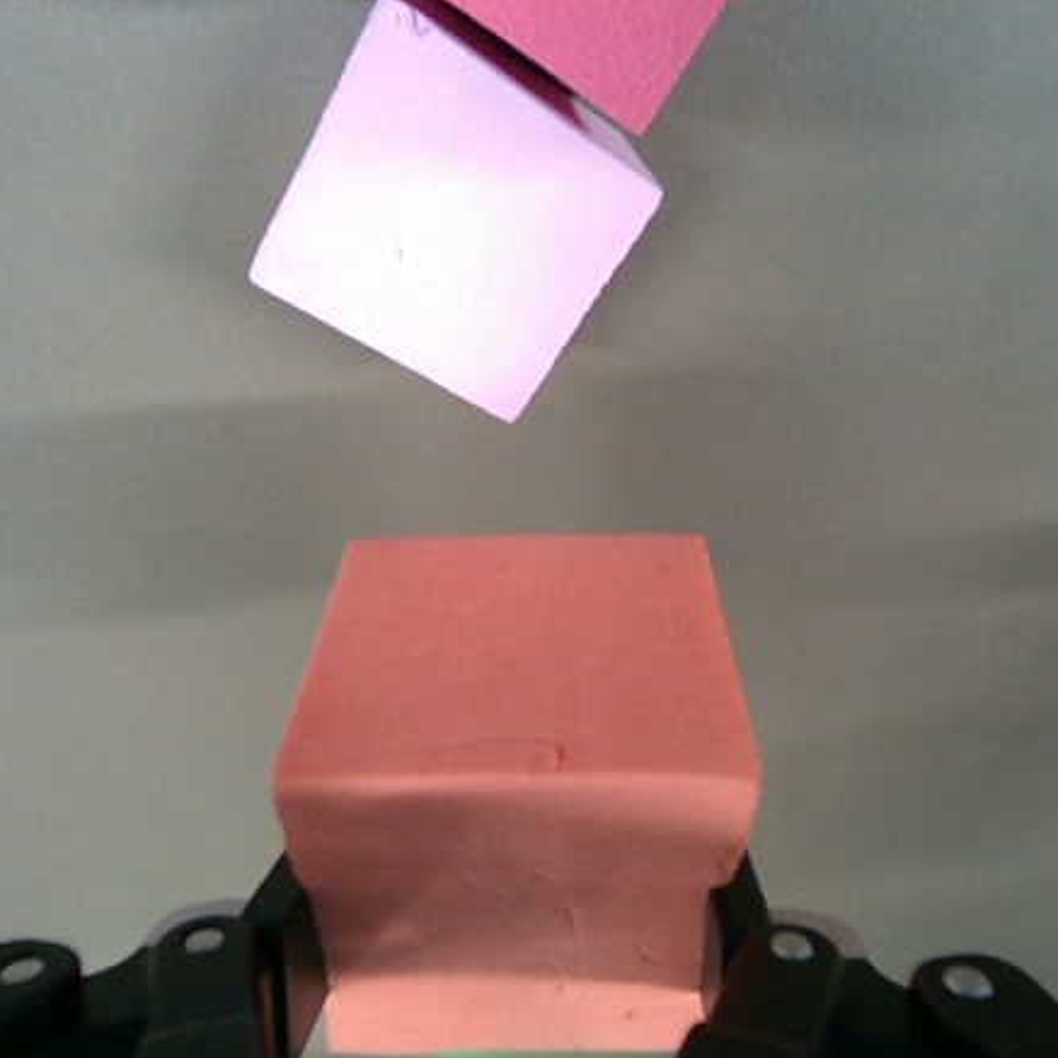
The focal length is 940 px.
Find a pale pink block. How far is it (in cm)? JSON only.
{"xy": [463, 207], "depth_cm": 18.4}
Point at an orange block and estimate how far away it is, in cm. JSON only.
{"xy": [516, 775], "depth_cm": 12.0}
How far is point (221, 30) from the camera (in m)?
0.212
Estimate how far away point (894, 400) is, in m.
0.291
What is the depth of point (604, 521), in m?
0.301
